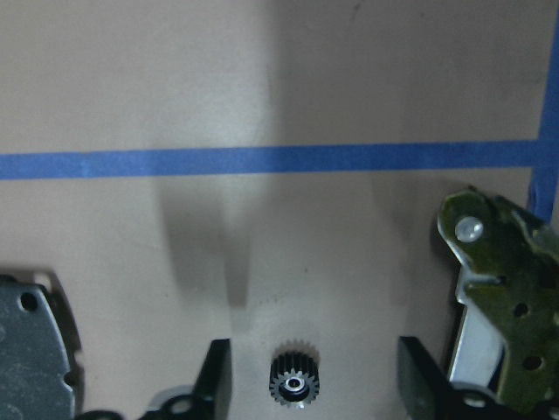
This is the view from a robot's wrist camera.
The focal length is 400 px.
the curved olive-grey brake shoe located at column 503, row 298 depth from viewpoint (cm)	14.7
the spot at column 452, row 361 range from camera (cm)	13.1
depth to the spot at column 338, row 180 (cm)	15.1
the curved olive-grey brake shoe located at column 503, row 298 → the spot at column 199, row 107 length (cm)	12.9
the spot at column 219, row 187 distance from viewpoint (cm)	15.2
the spot at column 424, row 166 to the spot at column 112, row 185 dist (cm)	11.6
the spot at column 338, row 180 / the spot at column 452, row 361 distance (cm)	7.2
